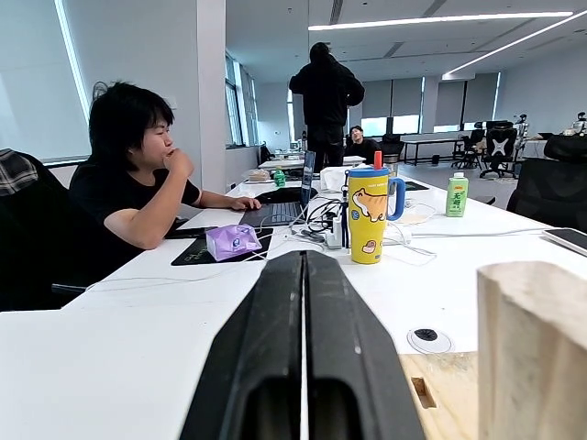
> What's the real length of the yellow mug, longest dimension? Give it in inches.
8.1 in
> Which one is farther, camera-wise: the yellow mug or the white worktop?
the yellow mug
